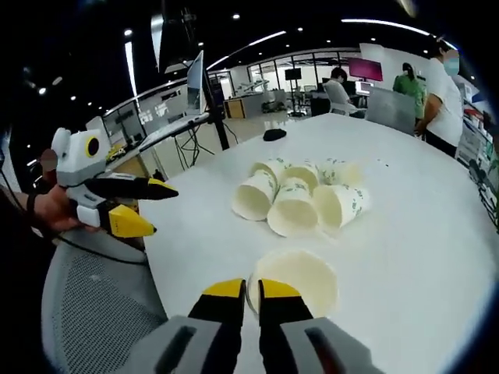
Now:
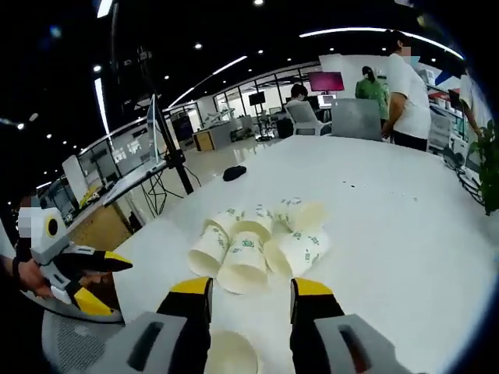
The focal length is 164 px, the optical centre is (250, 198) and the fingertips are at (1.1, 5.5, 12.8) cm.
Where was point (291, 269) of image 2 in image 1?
[341, 212]
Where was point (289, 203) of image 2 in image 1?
[335, 162]
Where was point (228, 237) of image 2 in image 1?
[276, 181]
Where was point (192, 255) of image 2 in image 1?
[240, 192]
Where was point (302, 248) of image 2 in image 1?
[350, 197]
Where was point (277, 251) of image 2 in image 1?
[328, 193]
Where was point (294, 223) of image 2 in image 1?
[339, 178]
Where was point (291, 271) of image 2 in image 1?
[341, 214]
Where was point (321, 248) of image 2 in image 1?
[364, 203]
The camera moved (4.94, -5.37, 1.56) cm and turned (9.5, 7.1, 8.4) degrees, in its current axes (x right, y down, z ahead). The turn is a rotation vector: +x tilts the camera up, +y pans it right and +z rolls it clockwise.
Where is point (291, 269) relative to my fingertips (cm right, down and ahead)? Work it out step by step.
In image 1: (341, 212)
Lens distortion: too large to triangulate
Depth ≈ 19.1 cm
Right of the camera ≈ 5.3 cm
Down from the camera ≈ 9.0 cm
Offset = (right, down, depth) − fingertips = (5.3, 9.0, 19.1) − (1.1, 5.5, 12.8) = (4.2, 3.5, 6.3) cm
Between the fingers? no
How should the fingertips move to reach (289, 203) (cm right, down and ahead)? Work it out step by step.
In image 1: (335, 162)
Lens distortion: too large to triangulate
Depth ≈ 29.5 cm
Right of the camera ≈ 7.2 cm
Down from the camera ≈ 0.9 cm
Offset = (right, down, depth) − fingertips = (7.2, 0.9, 29.5) − (1.1, 5.5, 12.8) = (6.1, -4.6, 16.7) cm
Between the fingers? no
